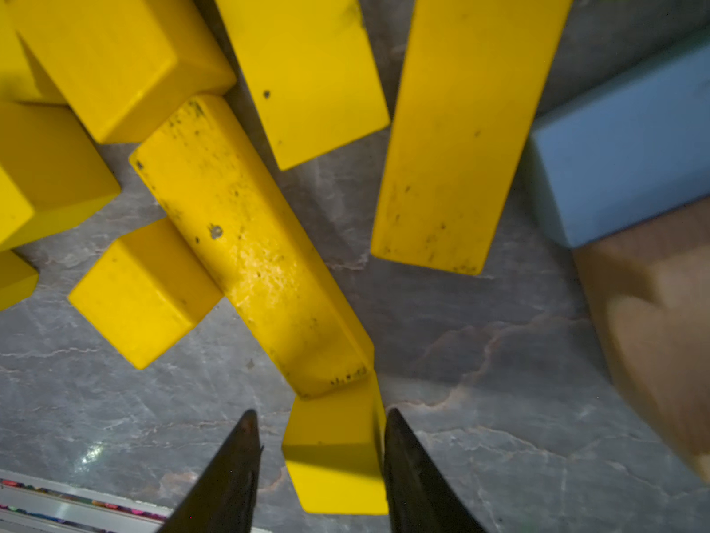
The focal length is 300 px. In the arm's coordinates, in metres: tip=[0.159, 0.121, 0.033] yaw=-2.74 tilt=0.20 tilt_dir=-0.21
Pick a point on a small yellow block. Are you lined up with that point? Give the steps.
Small yellow block: pixel (333, 457)
Spot straight below the gripper: (320, 429)
Gap right in the picture ≈ 0.005 m
Gap up in the picture ≈ 0.000 m
Picture right, in the arm's axes = (cos(yaw), sin(yaw)) = (cos(-2.74), sin(-2.74)) = (-0.920, -0.391)
Picture up, in the arm's axes = (-sin(yaw), cos(yaw)) = (0.391, -0.920)
Move = gap right × picture right + gap up × picture up = 0.005 × (-0.920, -0.391) + 0.000 × (0.391, -0.920) = (-0.005, -0.002) m
Target = tip + move = (0.159, 0.121) + (-0.005, -0.002) = (0.154, 0.119) m
Distance to move = √((-0.005)² + (-0.002)²) = 0.005 m
Lined up (within 0.02 m)? 0.005 < 0.02, so yes
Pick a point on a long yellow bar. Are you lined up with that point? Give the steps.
Long yellow bar: pixel (250, 249)
Spot straight below the gripper: (320, 429)
Gap right in the picture ≈ -0.022 m
Gap up in the picture ≈ 0.053 m
Picture right, in the arm's axes = (cos(yaw), sin(yaw)) = (cos(-2.74), sin(-2.74)) = (-0.920, -0.391)
Picture up, in the arm's axes = (-sin(yaw), cos(yaw)) = (0.391, -0.920)
Move = gap right × picture right + gap up × picture up = -0.022 × (-0.920, -0.391) + 0.053 × (0.391, -0.920) = (0.041, -0.040) m
Target = tip + move = (0.159, 0.121) + (0.041, -0.040) = (0.200, 0.081) m
Distance to move = √(0.041² + (-0.040)²) = 0.057 m
Lined up (within 0.02 m)? 0.057 ≥ 0.02, so no
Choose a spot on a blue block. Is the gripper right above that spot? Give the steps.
Blue block: pixel (637, 138)
Spot straight below the gripper: (320, 429)
Gap right in the picture ≈ 0.066 m
Gap up in the picture ≈ 0.081 m
Picture right, in the arm's axes = (cos(yaw), sin(yaw)) = (cos(-2.74), sin(-2.74)) = (-0.920, -0.391)
Picture up, in the arm's axes = (-sin(yaw), cos(yaw)) = (0.391, -0.920)
Move = gap right × picture right + gap up × picture up = 0.066 × (-0.920, -0.391) + 0.081 × (0.391, -0.920) = (-0.029, -0.100) m
Target = tip + move = (0.159, 0.121) + (-0.029, -0.100) = (0.130, 0.021) m
Distance to move = √((-0.029)² + (-0.100)²) = 0.104 m
Lined up (within 0.02 m)? 0.104 ≥ 0.02, so no
